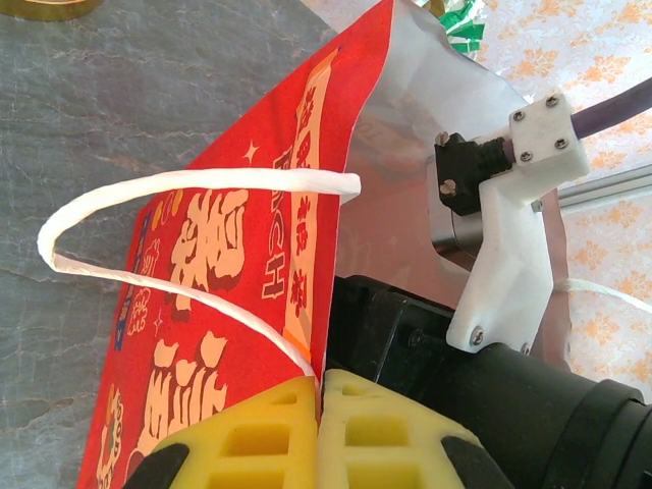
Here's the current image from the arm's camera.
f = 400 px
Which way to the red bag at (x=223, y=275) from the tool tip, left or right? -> Left
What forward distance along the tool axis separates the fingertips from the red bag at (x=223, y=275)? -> 2.5in
